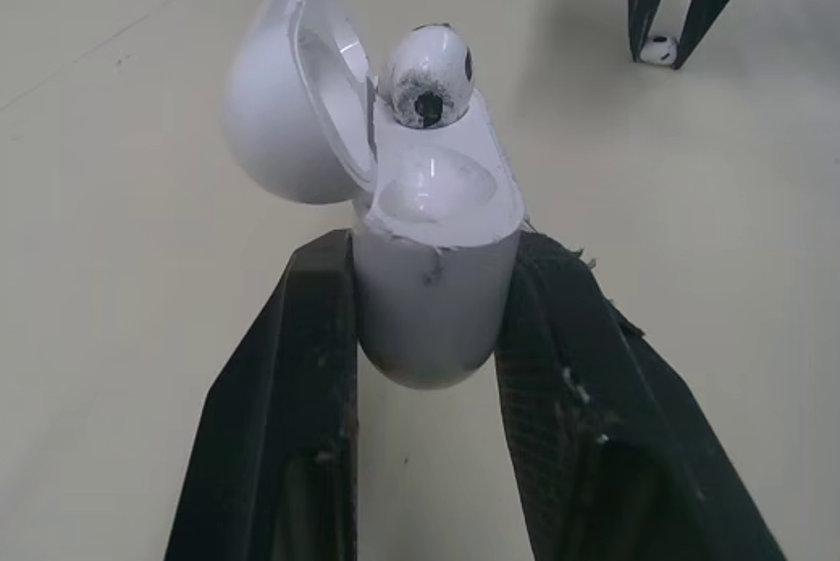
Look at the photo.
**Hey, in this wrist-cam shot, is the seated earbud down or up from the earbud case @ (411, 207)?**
up

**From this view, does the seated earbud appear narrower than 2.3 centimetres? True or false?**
true

